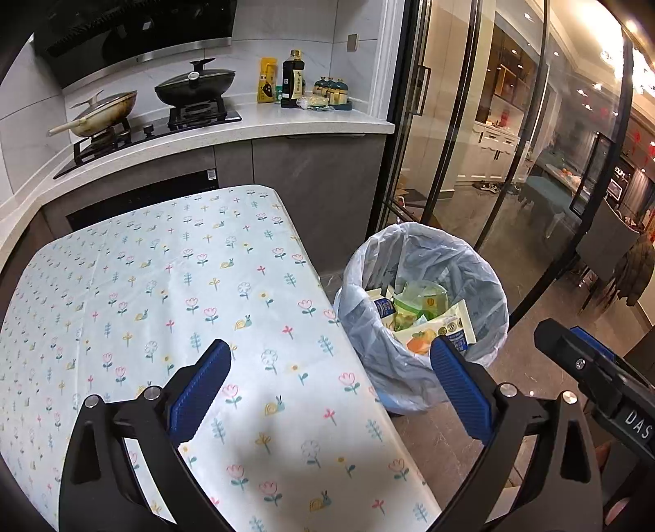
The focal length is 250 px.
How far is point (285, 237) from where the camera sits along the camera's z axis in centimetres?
36.5

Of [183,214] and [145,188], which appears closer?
[183,214]

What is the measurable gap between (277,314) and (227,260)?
113 millimetres

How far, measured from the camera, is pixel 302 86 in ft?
2.838

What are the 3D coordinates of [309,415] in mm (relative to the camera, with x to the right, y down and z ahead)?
(-17, 131, 193)

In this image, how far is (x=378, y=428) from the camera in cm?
18.7

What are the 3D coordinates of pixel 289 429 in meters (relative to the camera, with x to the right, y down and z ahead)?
(-0.033, 0.140, 0.182)

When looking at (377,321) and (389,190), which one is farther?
(389,190)

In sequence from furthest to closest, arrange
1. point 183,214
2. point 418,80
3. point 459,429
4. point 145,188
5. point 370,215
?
point 370,215, point 459,429, point 418,80, point 145,188, point 183,214

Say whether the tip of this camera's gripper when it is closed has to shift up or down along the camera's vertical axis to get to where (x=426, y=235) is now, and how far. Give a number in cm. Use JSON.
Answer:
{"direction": "up", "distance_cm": 8.5}

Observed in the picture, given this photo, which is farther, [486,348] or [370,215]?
[370,215]

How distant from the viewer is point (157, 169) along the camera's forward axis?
587mm

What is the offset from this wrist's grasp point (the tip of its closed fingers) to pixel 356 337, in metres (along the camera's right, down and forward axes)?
(0.034, 0.049, 0.157)

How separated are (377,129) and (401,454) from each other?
932mm

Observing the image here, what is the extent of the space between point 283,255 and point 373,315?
146 mm

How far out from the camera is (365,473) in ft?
0.510

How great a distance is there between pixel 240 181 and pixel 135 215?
0.415 meters

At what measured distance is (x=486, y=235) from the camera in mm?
671

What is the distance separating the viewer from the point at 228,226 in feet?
1.232

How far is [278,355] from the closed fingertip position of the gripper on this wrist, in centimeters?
12.6

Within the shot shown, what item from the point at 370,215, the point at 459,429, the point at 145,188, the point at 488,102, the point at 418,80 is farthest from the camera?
the point at 370,215

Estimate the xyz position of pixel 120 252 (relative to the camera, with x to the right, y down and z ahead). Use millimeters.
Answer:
(-348, -23, 315)

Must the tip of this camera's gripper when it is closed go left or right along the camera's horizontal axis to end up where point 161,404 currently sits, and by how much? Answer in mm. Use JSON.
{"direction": "left", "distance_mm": 53}

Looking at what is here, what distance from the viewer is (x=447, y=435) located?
776 mm

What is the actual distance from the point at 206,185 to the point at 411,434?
3.824ft

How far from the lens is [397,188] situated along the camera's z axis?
3.460ft
